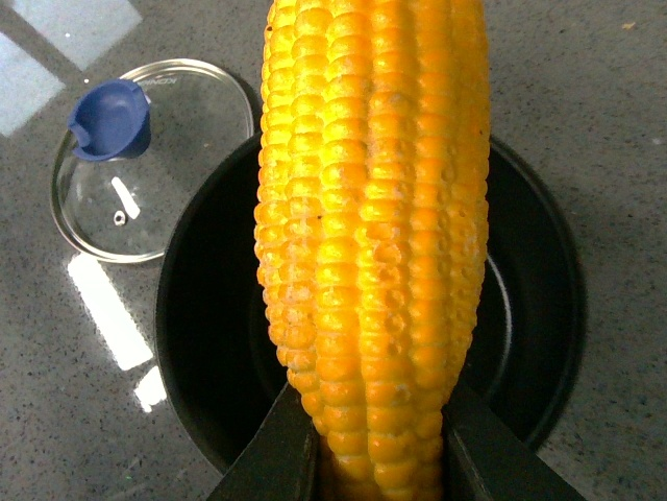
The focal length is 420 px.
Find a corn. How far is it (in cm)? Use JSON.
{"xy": [375, 240], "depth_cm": 6.9}
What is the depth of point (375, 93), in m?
0.07
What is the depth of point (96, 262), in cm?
29.4
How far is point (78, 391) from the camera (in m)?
0.27
